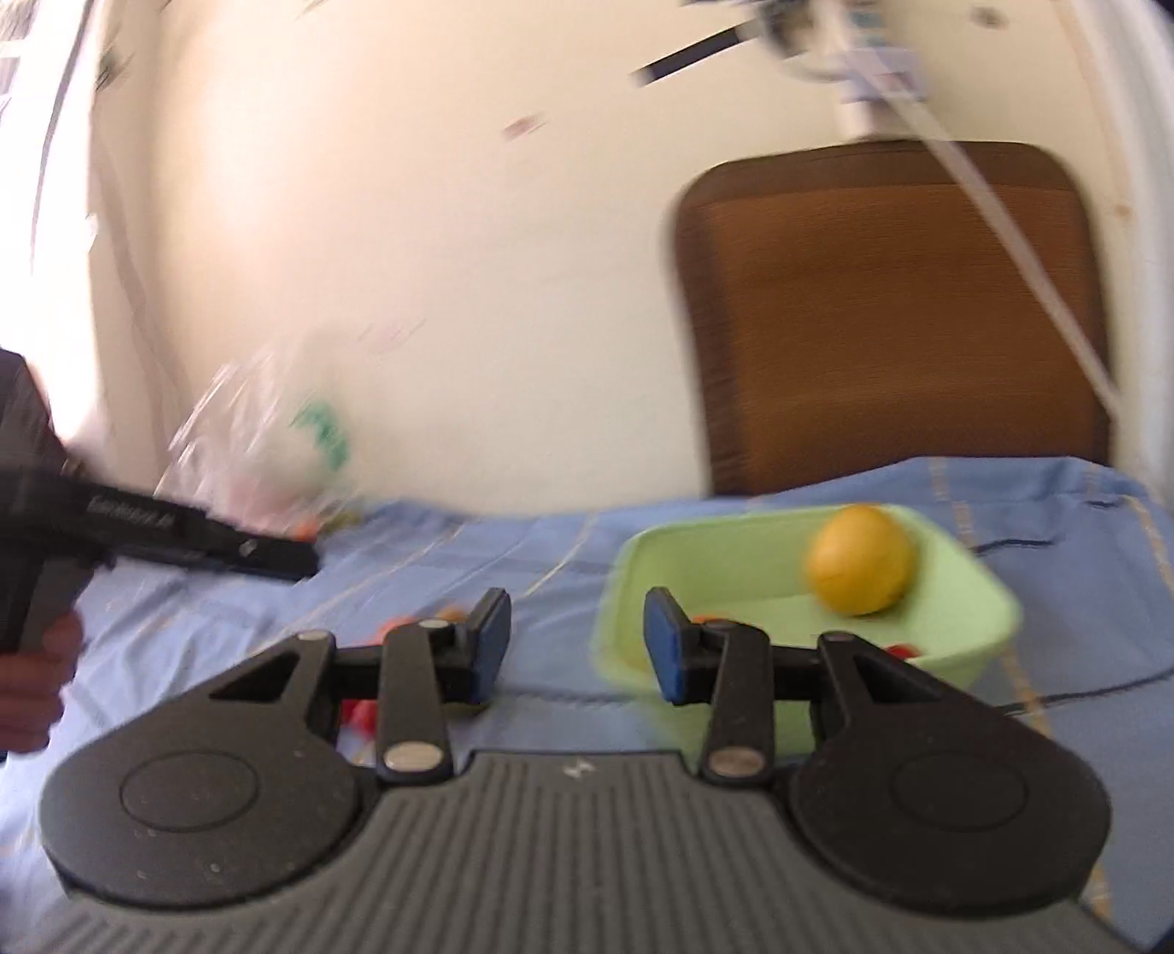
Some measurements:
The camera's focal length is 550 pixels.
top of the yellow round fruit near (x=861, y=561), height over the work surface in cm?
6.2
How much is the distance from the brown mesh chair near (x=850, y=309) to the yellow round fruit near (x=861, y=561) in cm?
21.1
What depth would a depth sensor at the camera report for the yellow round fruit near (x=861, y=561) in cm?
24.7
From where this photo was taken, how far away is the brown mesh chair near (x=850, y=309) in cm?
36.0
